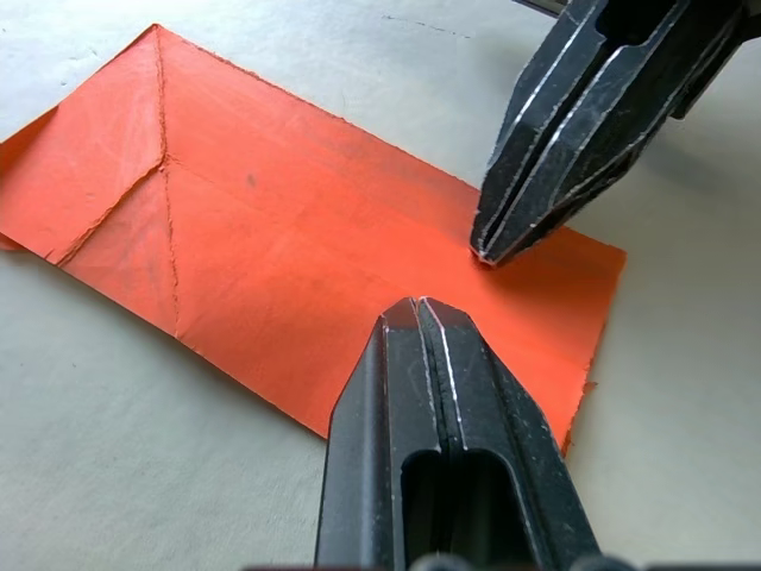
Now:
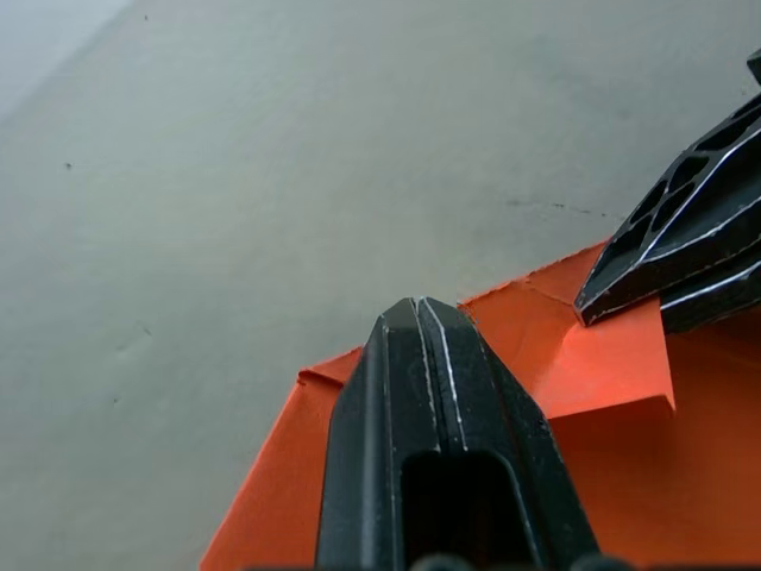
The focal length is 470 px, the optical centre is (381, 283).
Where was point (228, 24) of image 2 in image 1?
out of view
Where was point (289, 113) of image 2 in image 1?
out of view
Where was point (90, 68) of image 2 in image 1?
out of view
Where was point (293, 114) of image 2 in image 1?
out of view
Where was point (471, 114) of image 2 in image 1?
out of view
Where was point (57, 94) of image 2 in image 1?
out of view
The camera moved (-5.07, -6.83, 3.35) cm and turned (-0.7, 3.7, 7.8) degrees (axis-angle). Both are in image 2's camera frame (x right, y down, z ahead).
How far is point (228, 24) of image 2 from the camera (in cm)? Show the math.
Same point in image 1: out of view, so can't triangulate
Depth ~ 15.4 cm
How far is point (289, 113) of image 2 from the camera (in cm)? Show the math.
Same point in image 1: out of view, so can't triangulate
Depth ~ 13.8 cm
